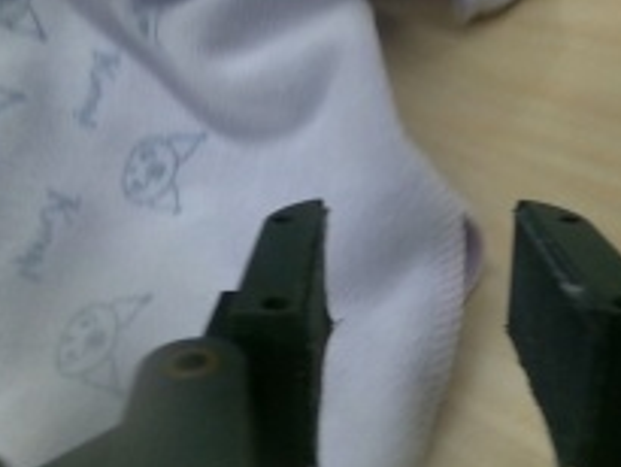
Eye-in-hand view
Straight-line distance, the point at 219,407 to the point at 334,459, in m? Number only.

0.103

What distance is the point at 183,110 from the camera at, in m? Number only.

0.226

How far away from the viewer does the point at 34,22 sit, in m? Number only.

0.236

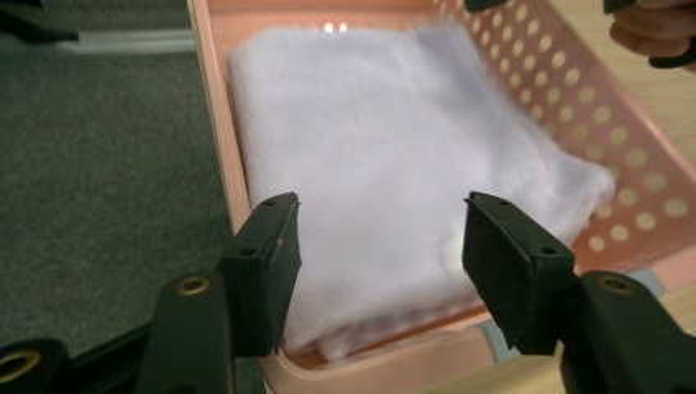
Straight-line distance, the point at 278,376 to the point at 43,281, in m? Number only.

0.883

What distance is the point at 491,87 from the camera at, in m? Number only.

0.256

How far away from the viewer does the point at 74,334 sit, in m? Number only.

0.692

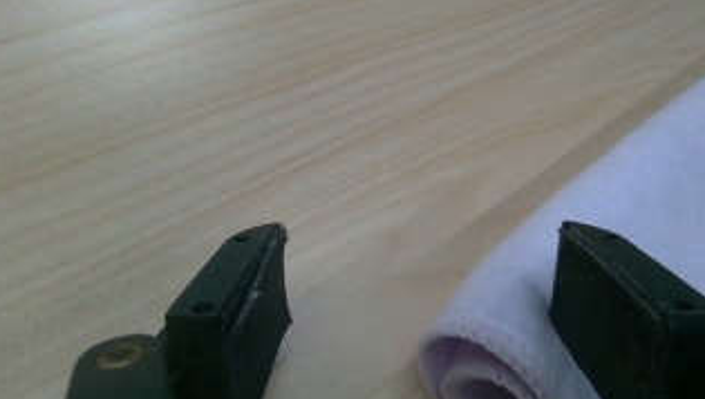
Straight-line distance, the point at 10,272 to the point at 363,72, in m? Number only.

0.119

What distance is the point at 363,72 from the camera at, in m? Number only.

0.174

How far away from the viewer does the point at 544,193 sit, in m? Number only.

0.162

